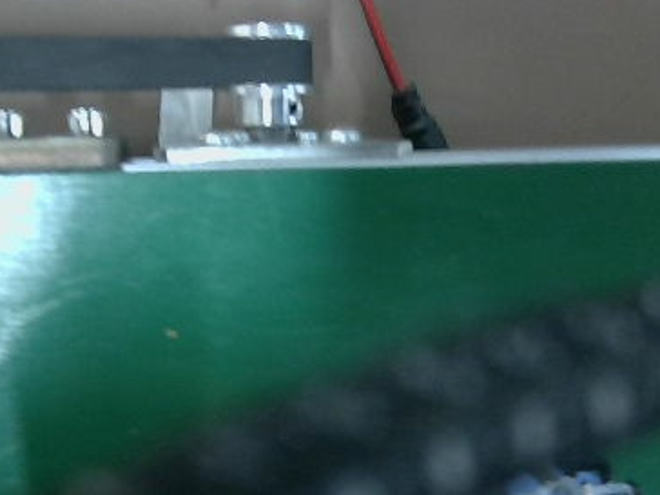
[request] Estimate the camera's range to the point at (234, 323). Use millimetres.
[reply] 159 mm
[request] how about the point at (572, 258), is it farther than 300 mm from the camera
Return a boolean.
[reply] false
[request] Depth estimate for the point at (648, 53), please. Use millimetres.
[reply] 240 mm
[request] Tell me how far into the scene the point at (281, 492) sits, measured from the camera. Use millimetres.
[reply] 109 mm
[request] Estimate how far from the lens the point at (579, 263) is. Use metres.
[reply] 0.168 m
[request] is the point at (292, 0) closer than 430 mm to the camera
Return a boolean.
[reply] true
